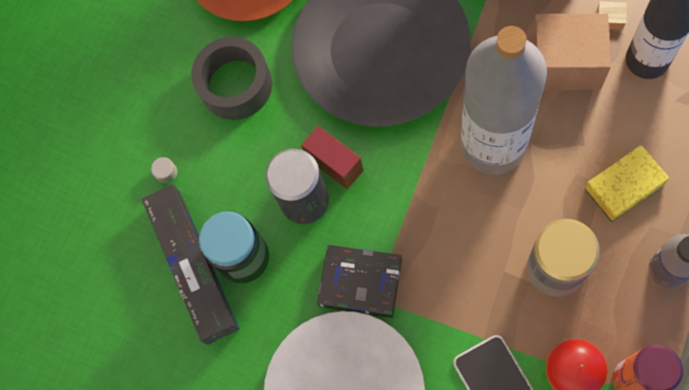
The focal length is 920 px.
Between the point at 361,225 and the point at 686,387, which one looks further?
the point at 686,387

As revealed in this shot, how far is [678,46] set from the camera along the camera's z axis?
3.780ft

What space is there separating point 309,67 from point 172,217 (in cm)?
28.0

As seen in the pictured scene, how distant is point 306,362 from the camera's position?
3.821ft

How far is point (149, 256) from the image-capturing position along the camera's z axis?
1232mm

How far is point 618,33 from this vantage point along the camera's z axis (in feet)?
4.128

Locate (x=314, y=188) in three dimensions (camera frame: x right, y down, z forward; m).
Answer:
(-0.037, -0.007, 1.115)

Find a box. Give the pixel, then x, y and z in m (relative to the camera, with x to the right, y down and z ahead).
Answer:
[574, 49], at (0.295, -0.186, 1.179)

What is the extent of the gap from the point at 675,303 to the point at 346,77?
0.524 m

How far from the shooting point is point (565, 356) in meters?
1.081

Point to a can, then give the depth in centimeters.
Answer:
[649, 370], 99.8 centimeters

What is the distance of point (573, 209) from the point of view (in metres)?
1.194

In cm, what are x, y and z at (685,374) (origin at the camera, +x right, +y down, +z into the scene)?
(66.1, 34.7, 177.9)

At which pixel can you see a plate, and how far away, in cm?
[380, 57], 127.8 cm

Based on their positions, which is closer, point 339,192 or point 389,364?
point 389,364

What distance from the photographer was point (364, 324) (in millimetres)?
1161

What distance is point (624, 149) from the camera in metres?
1.211

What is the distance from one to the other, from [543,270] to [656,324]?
187mm

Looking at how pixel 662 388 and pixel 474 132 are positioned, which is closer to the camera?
pixel 662 388

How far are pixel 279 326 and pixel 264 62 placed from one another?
355mm
